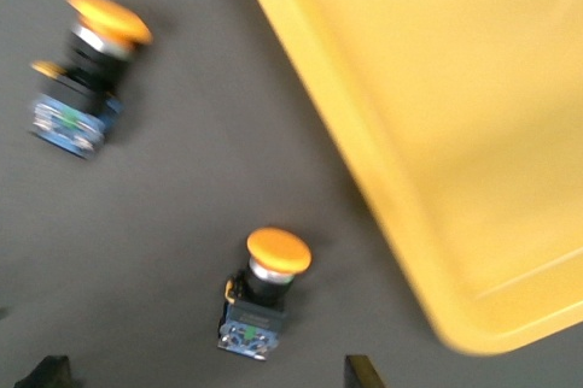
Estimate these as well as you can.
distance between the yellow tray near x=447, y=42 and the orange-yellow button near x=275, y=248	0.146 m
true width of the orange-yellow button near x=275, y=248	0.038 m
